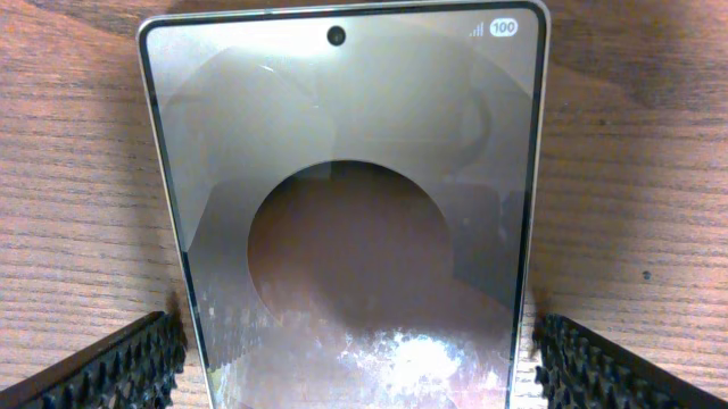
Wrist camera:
Input: By how much, and which way, is the phone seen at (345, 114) off to the side of the gripper, in cm?
Output: To be in line with the phone, the fingertips should slide 0.4 cm to the left.
Input: In the wrist cam view, is the phone up or down from where the gripper points, and by how much, in cm?
Output: On the wrist cam picture, the phone is away from where the fingers aim, vertically, by 5.5 cm up.
Input: How far in front of the end effector tip, along its axis, is the phone, in cm?
Output: In the pointing direction, the distance still to close between the jaws and the phone is 1.0 cm.
